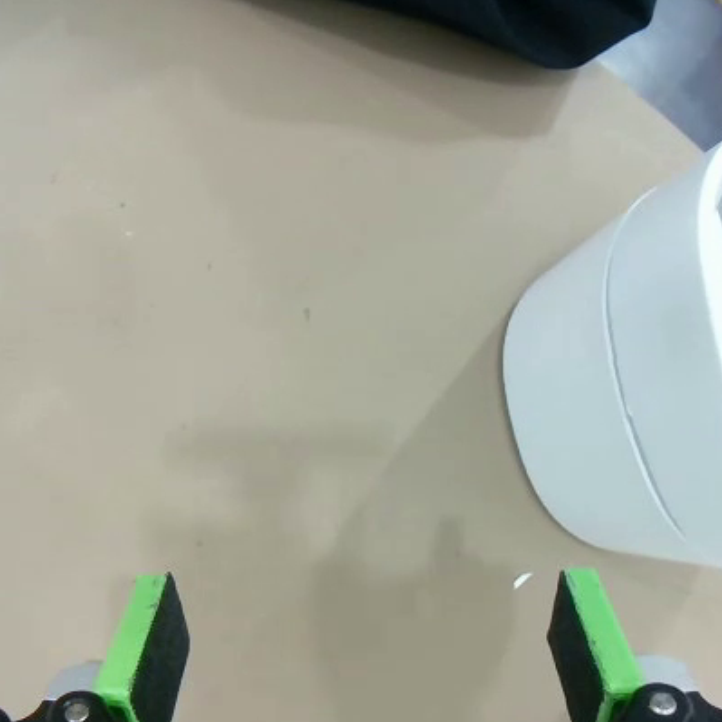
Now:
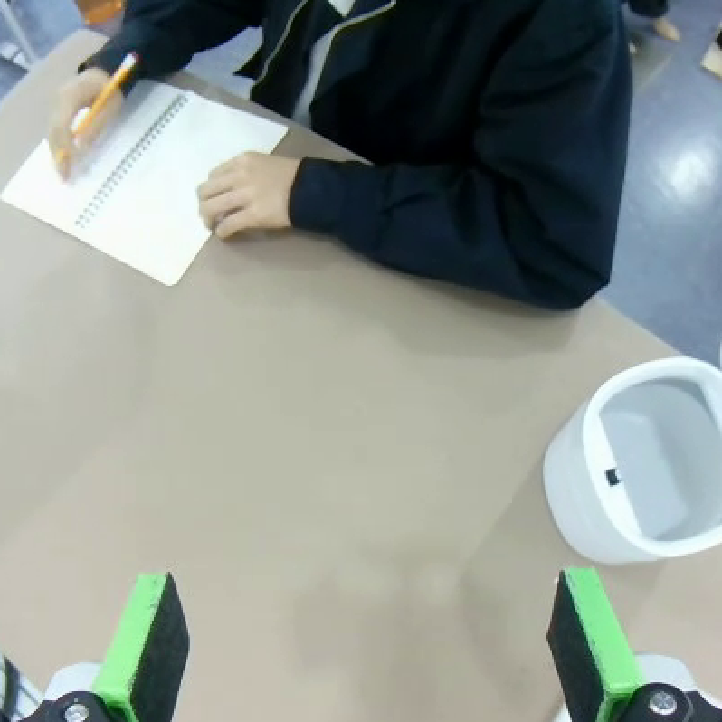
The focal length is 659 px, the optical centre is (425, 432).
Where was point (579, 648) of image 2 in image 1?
on the gripper
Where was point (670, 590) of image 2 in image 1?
[712, 600]
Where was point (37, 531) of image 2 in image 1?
out of view
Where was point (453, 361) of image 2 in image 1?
[329, 122]
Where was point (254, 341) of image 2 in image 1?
out of view
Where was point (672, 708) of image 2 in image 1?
on the gripper
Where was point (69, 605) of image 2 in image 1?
out of view
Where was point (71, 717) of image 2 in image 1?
on the gripper
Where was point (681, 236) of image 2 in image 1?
hidden
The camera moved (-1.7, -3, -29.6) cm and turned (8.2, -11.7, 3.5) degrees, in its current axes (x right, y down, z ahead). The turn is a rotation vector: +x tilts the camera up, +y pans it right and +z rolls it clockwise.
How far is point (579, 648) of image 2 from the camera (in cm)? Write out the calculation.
Same point in image 1: it moves with the camera, so can't triangulate
Depth ≈ 11.5 cm
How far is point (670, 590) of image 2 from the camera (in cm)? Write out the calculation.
Same point in image 1: (712, 600)
Lens distortion: too large to triangulate
Depth ≈ 53.2 cm
